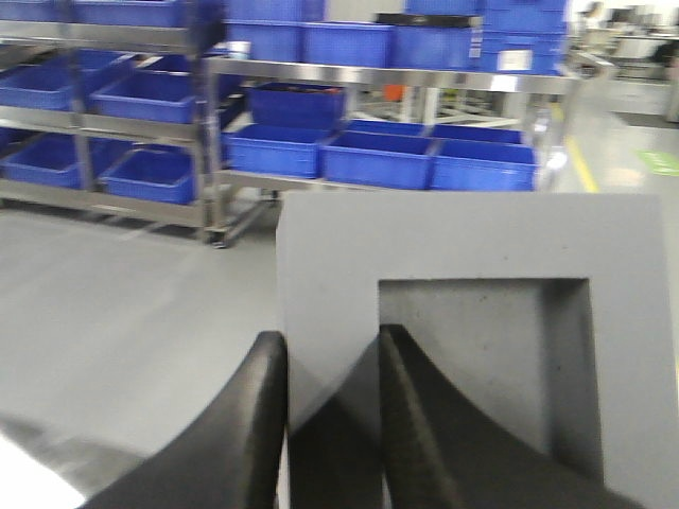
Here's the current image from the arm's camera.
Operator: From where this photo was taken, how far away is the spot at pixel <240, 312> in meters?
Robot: 2.05
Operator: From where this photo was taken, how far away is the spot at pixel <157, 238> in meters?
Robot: 2.68
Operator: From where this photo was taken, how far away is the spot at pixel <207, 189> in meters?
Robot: 2.53
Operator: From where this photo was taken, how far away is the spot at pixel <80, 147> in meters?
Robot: 2.70
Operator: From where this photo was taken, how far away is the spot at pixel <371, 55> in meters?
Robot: 2.13
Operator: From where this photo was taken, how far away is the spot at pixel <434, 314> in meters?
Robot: 0.13
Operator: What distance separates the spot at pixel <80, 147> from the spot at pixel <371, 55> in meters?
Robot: 1.58
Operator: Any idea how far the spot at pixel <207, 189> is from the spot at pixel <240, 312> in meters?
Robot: 0.74
